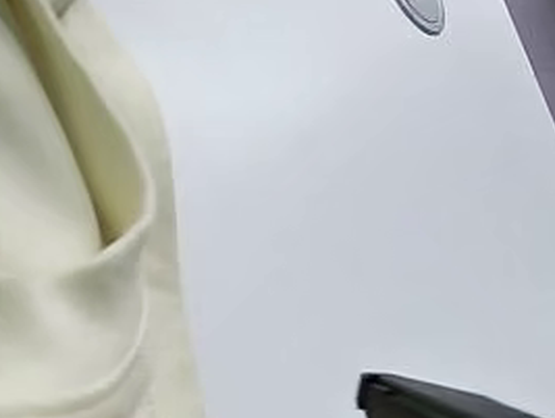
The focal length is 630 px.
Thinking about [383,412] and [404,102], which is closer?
[383,412]

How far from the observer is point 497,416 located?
0.251ft

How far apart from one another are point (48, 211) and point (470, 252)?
0.235m

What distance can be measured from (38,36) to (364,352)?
14.2 cm

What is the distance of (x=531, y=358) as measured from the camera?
1.021ft

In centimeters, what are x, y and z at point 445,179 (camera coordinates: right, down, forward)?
(7.3, -1.1, 31.6)

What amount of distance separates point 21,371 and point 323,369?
131 mm

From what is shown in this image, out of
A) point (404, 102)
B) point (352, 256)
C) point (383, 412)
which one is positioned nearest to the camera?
point (383, 412)

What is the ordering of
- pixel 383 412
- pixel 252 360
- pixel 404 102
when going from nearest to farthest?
1. pixel 383 412
2. pixel 252 360
3. pixel 404 102

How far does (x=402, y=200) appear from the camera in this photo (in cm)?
27.6

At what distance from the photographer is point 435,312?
0.859ft

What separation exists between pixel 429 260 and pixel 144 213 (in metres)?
0.176

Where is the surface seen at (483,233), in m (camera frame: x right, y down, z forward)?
(0.092, 0.014, 0.324)

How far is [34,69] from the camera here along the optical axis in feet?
0.405

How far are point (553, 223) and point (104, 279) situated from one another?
347 mm

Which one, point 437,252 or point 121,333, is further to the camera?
point 437,252

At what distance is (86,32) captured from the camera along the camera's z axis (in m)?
0.163

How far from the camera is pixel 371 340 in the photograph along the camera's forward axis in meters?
0.220

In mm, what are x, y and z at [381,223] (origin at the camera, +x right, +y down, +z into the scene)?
(38, 7, 257)

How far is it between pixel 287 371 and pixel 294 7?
15.0 cm

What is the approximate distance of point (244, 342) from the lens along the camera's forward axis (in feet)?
0.562

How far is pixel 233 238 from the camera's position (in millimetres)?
185

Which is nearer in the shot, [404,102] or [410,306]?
[410,306]
